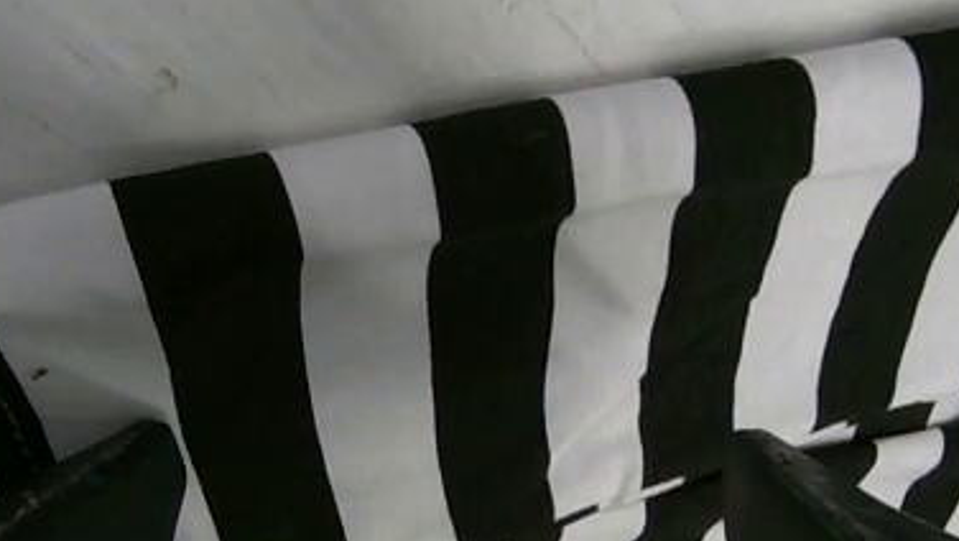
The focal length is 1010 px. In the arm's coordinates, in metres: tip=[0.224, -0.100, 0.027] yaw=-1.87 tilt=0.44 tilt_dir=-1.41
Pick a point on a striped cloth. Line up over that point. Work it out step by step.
Striped cloth: at (524, 297)
Spot straight below the gripper: (421, 403)
Gap right in the picture ≈ 0.017 m
Gap up in the picture ≈ 0.016 m
Picture right, in the arm's axes = (cos(yaw), sin(yaw)) = (cos(-1.87), sin(-1.87)) = (-0.295, -0.956)
Picture up, in the arm's axes = (-sin(yaw), cos(yaw)) = (0.956, -0.295)
Move = gap right × picture right + gap up × picture up = 0.017 × (-0.295, -0.956) + 0.016 × (0.956, -0.295) = (0.010, -0.021) m
Target = tip + move = (0.224, -0.100) + (0.010, -0.021) = (0.234, -0.121) m
Length of the move = √(0.010² + (-0.021)²) = 0.023 m
Lined up before the move (within 0.02 m)? 0.023 ≥ 0.02, so no
